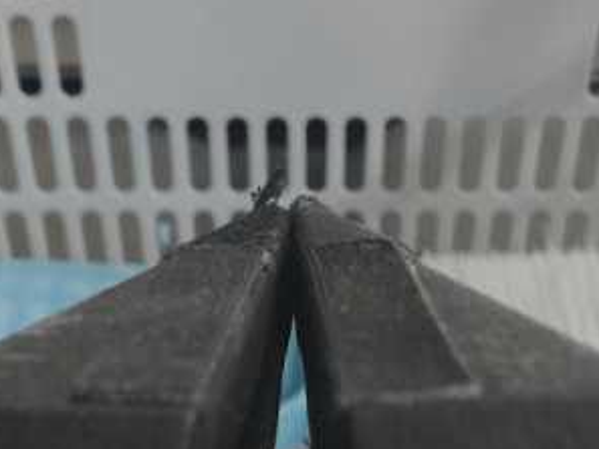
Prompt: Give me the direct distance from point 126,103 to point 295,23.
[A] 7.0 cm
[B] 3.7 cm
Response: A

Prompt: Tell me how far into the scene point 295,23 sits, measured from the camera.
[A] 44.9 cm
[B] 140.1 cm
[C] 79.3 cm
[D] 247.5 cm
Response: A

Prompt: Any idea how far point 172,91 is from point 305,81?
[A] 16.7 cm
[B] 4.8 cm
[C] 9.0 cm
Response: B

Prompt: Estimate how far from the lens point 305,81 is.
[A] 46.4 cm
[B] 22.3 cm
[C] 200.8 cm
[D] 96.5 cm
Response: A

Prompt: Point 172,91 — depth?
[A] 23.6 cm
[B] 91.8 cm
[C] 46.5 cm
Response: C

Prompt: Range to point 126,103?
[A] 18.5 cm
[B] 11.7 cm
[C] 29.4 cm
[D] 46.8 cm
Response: D

